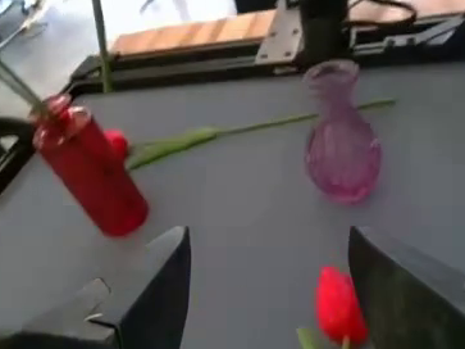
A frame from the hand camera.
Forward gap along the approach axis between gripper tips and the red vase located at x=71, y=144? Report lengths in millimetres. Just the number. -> 210
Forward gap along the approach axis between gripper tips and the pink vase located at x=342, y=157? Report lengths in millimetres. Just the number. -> 195
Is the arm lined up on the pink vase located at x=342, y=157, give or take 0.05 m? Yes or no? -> no
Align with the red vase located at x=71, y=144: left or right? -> left
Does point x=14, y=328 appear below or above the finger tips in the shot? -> below
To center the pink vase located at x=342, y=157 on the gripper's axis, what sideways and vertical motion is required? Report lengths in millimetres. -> right by 71, down by 38
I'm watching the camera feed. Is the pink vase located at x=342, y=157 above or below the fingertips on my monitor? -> above
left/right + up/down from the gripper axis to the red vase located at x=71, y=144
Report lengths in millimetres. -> left by 134, down by 33
